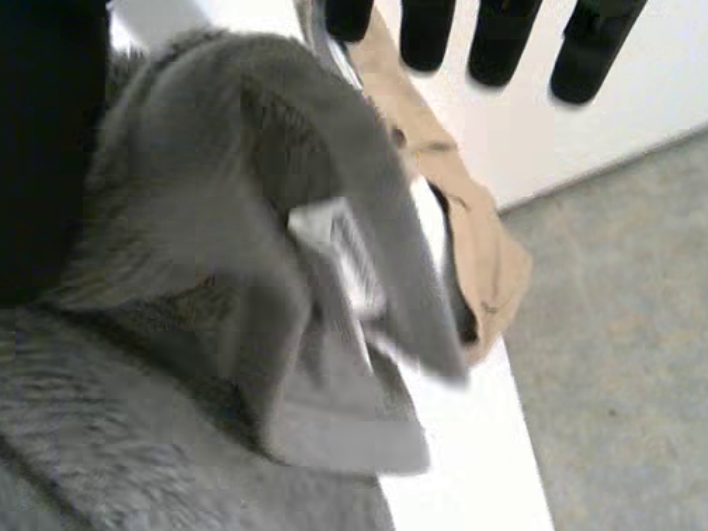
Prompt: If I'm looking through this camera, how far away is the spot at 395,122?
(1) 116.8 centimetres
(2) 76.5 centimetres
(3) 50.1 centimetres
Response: (3) 50.1 centimetres

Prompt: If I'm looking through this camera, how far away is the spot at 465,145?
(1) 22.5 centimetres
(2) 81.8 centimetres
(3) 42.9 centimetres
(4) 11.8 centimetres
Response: (2) 81.8 centimetres

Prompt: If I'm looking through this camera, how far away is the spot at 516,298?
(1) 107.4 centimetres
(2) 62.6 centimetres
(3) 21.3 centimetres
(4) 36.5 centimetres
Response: (2) 62.6 centimetres

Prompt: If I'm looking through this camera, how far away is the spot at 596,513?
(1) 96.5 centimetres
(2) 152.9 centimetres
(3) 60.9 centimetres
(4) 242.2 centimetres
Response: (3) 60.9 centimetres

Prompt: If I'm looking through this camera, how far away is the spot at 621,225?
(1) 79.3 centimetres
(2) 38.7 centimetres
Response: (1) 79.3 centimetres

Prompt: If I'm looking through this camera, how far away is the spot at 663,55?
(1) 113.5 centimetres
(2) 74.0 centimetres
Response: (2) 74.0 centimetres

